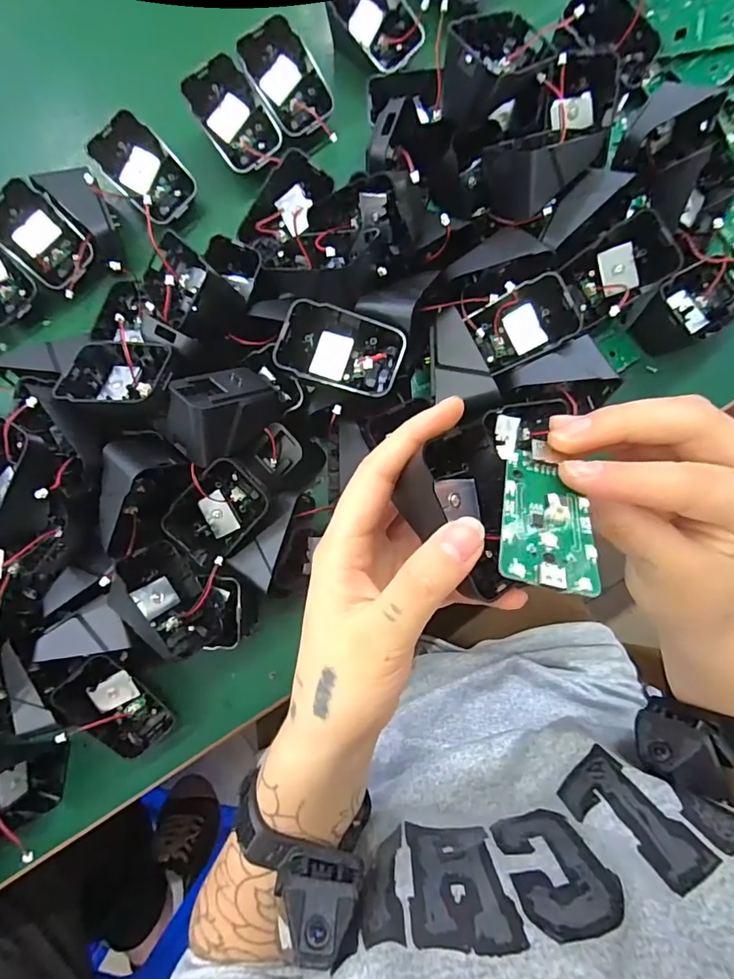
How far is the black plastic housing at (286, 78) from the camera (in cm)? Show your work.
Edges: (262, 23), (332, 142)
True size ≈ 9.9 cm
Apparent size = √((332 - 262)² + (142 - 23)²) = 138 px
Focal length ≈ 490 px
Depth = focal length · true size / apparent size = 490 · 9.9 / 138 = 35.2 cm
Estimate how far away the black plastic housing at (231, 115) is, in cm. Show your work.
Edges: (200, 67), (264, 168)
True size ≈ 8.4 cm
Apparent size = √((264 - 200)² + (168 - 67)²) = 120 px
Depth = focal length · true size / apparent size = 490 · 8.4 / 120 = 34.3 cm
